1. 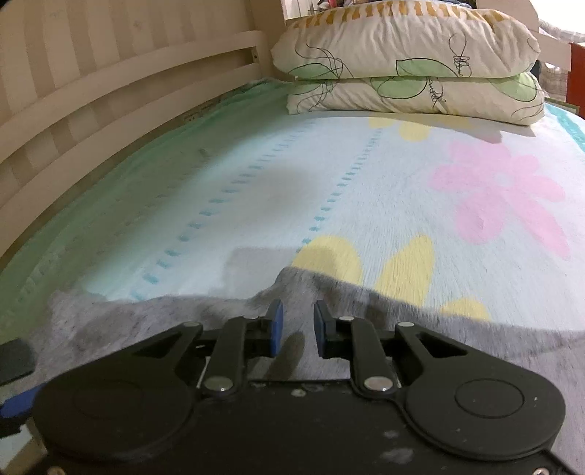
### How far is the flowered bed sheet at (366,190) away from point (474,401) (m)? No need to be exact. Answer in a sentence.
The flowered bed sheet at (366,190) and point (474,401) are 0.31 m apart.

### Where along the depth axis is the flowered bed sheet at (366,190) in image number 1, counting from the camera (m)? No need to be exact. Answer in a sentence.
The depth of the flowered bed sheet at (366,190) in image number 1 is 0.33 m.

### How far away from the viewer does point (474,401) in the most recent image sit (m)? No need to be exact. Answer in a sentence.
Point (474,401) in the most recent image has a depth from the camera of 0.04 m.

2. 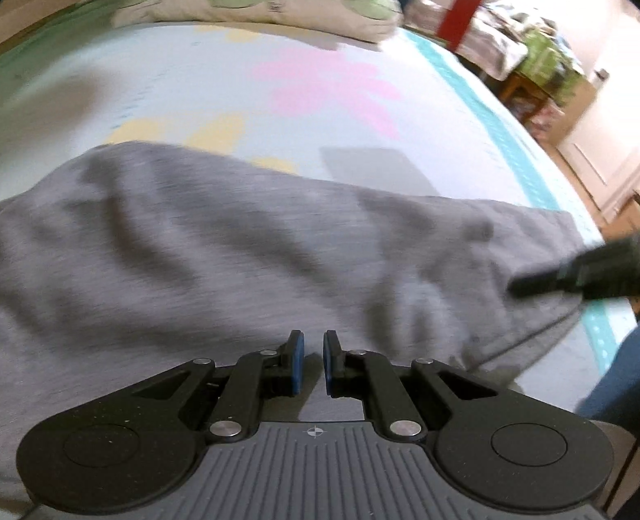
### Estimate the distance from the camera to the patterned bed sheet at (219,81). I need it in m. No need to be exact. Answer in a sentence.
The estimated depth of the patterned bed sheet at (219,81) from the camera is 0.32 m.

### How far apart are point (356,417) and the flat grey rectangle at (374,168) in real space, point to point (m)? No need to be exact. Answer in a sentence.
The 3D distance between point (356,417) and the flat grey rectangle at (374,168) comes to 0.23 m.

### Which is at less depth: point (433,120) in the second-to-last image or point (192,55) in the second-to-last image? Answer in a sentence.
Of point (433,120) in the second-to-last image and point (192,55) in the second-to-last image, the one in front from the camera's view is point (433,120) in the second-to-last image.

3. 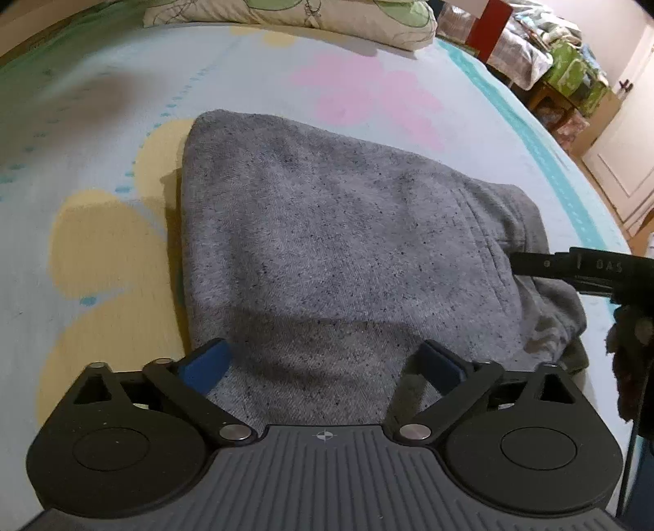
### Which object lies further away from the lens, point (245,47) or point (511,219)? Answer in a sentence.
Checking point (245,47) against point (511,219), the farther from the camera turns out to be point (245,47).

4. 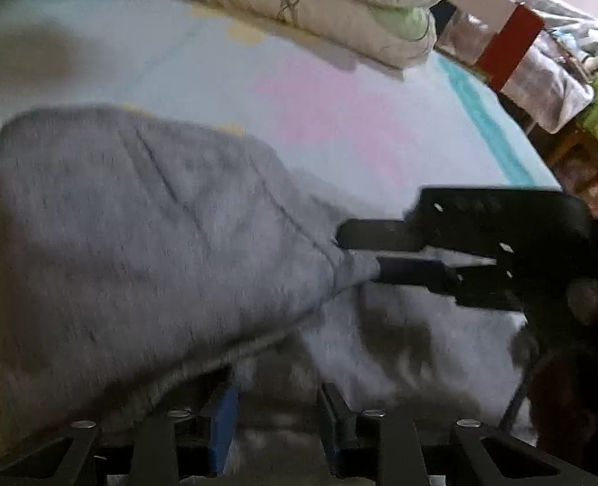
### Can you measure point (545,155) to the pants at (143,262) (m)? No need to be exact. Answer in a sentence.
The real-world distance between point (545,155) and the pants at (143,262) is approximately 2.11 m.

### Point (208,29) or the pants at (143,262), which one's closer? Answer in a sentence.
In the depth comparison of the pants at (143,262) and point (208,29), the closer one is the pants at (143,262).

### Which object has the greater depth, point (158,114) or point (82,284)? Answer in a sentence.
Looking at point (158,114) and point (82,284), the one further back is point (158,114).

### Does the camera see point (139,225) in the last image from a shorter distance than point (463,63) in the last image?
yes

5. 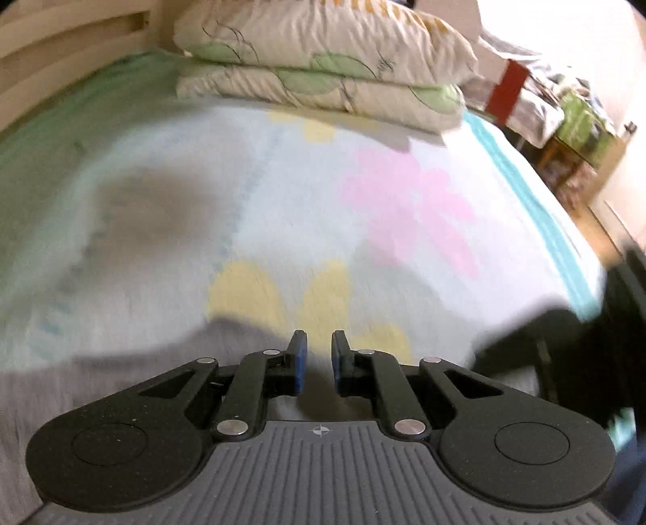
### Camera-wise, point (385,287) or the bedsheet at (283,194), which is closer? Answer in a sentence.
The nearer to the camera, of point (385,287) and the bedsheet at (283,194), is point (385,287).

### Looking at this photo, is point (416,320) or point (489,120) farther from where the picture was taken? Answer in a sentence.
Of point (416,320) and point (489,120), the one farther from the camera is point (489,120).

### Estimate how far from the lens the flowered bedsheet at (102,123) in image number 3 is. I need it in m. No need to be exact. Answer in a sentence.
The estimated depth of the flowered bedsheet at (102,123) in image number 3 from the camera is 0.21 m.

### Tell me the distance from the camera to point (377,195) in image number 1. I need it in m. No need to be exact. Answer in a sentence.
The z-distance from the camera to point (377,195) in image number 1 is 0.32 m.

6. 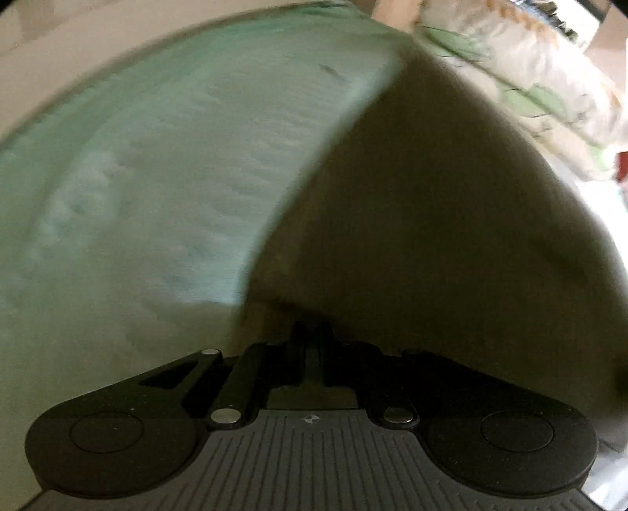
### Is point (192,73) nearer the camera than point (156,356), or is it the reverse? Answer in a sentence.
In the comparison between point (192,73) and point (156,356), the closer to the camera is point (156,356).

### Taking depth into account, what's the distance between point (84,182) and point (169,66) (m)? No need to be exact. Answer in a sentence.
Point (169,66) lies at a distance from point (84,182) of about 0.23 m.

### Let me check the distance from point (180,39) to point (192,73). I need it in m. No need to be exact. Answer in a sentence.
Measured in 3D, the distance from point (180,39) to point (192,73) is 0.10 m.

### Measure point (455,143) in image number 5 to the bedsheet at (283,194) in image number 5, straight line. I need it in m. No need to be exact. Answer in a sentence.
As the crow flies, point (455,143) in image number 5 to the bedsheet at (283,194) in image number 5 is 0.53 m.

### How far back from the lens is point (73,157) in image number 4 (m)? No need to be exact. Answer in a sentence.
Point (73,157) in image number 4 is at a depth of 0.17 m.

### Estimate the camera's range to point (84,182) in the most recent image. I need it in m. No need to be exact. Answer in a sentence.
Along the camera's viewing axis, point (84,182) in the most recent image is 0.20 m out.

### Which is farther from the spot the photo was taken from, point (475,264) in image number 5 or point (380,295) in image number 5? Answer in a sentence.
Ranking point (475,264) in image number 5 and point (380,295) in image number 5 by depth, the farther comes out as point (475,264) in image number 5.

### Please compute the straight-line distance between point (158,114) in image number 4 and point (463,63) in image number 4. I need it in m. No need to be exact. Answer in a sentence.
A straight line from point (158,114) in image number 4 to point (463,63) in image number 4 would be 1.07 m long.

